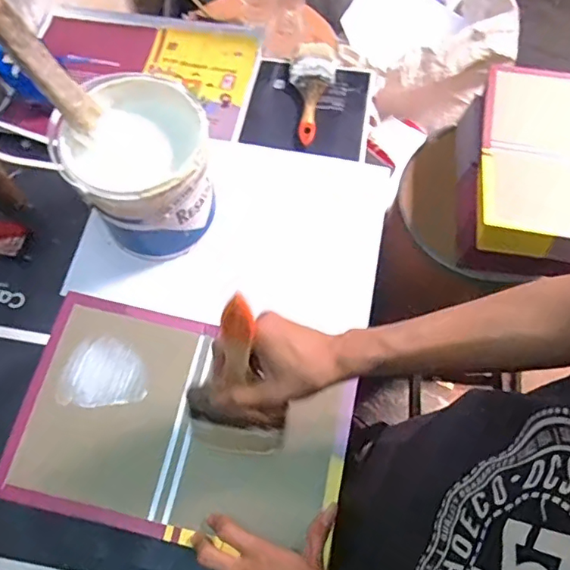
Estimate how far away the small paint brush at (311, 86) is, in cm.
88.6
